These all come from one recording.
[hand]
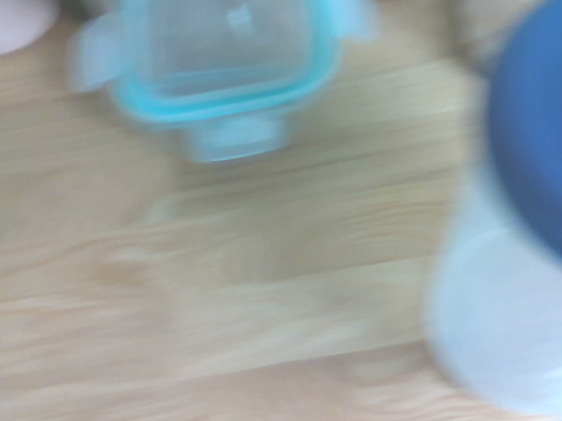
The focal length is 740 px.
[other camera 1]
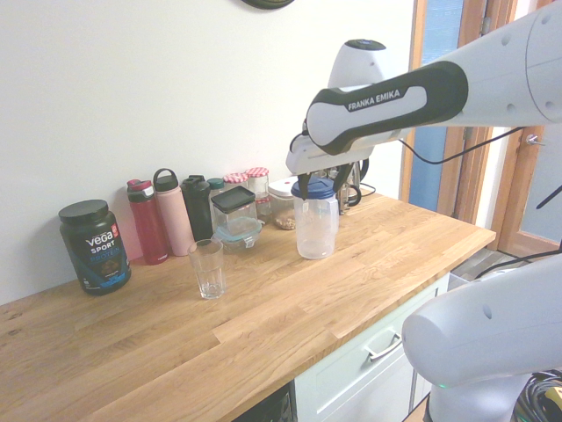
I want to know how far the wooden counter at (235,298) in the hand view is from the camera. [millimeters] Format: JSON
{"result_mm": 420}

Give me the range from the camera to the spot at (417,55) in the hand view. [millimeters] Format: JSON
{"result_mm": 480}

